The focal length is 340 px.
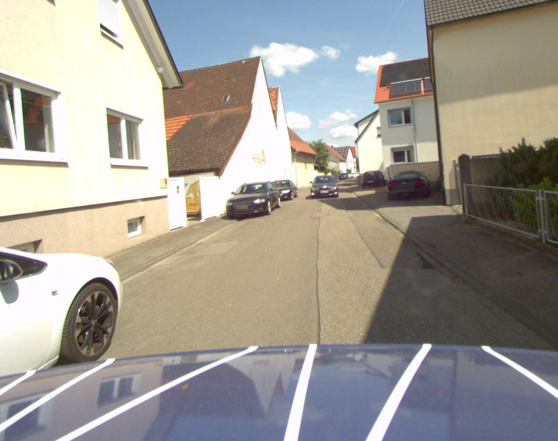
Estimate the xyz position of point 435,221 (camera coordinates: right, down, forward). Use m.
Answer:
(4.57, 0.03, 9.43)

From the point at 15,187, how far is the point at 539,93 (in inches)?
546

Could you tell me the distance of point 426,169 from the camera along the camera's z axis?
741 inches

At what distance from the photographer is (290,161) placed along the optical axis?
37.0 m

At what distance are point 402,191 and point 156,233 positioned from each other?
33.0ft

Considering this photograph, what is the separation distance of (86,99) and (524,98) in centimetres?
1270

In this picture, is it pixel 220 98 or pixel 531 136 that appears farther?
pixel 220 98

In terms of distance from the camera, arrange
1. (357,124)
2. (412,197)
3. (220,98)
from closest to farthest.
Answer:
(412,197) < (220,98) < (357,124)

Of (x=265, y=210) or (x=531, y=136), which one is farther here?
(x=265, y=210)

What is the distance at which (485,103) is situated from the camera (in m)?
10.6

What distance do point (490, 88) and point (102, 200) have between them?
12151 millimetres

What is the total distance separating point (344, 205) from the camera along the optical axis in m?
17.1

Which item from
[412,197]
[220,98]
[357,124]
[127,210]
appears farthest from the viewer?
[357,124]

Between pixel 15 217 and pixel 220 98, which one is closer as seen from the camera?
pixel 15 217

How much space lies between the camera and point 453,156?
1136 centimetres

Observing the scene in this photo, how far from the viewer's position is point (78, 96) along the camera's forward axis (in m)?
7.32

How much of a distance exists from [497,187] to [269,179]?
1885 centimetres

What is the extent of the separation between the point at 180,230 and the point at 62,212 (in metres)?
5.60

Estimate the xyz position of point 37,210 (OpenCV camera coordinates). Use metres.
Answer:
(-4.14, -0.22, 6.37)

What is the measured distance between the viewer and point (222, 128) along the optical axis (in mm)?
19679

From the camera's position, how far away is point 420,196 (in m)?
14.6

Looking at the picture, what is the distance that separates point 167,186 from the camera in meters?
11.3

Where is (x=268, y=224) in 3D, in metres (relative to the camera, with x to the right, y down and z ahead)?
(-0.28, 0.12, 12.19)
